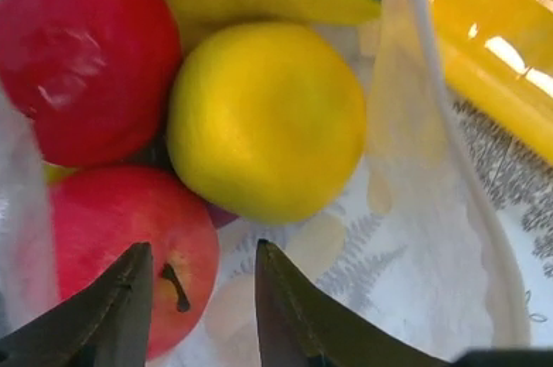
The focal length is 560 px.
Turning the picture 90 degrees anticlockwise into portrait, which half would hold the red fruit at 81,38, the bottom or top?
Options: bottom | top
bottom

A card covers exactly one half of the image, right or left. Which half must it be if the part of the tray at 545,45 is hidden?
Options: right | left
right

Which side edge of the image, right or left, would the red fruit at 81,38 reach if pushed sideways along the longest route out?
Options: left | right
right

